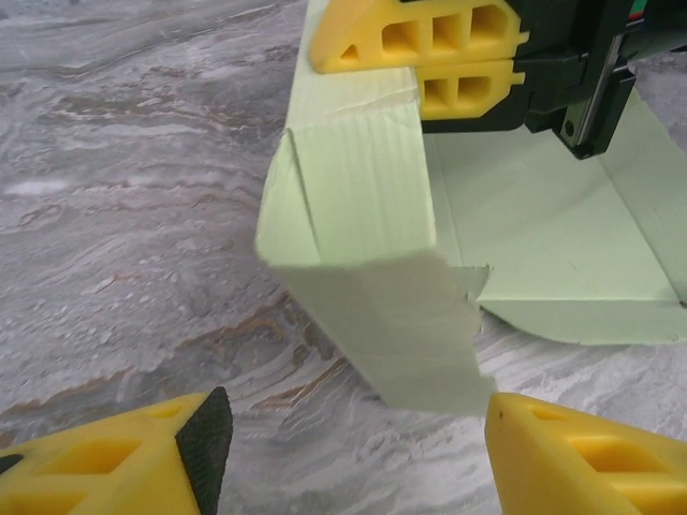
- the paper box at <360, 231> depth value: 11.3 cm
- viewer distance to the point at <561, 457>: 6.2 cm
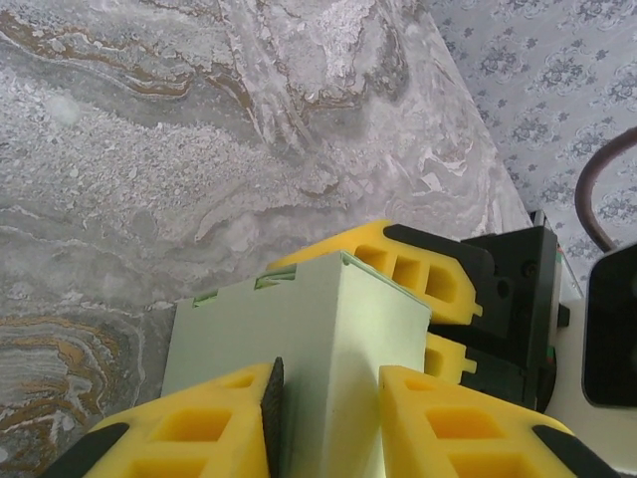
- the paper box at <299, 329> depth value: 9.8 cm
- viewer distance to the point at <181, 269>: 17.4 cm
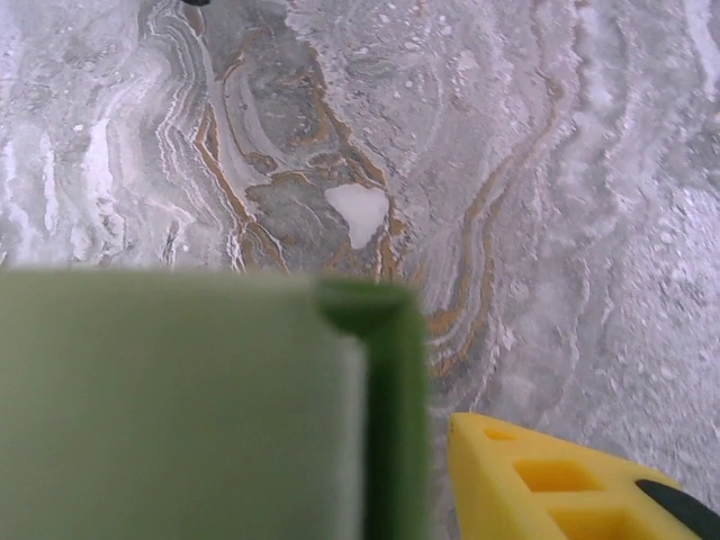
- the upright green wall at <388, 428> depth value: 10.9 cm
- viewer distance to the point at <16, 287>: 10.8 cm
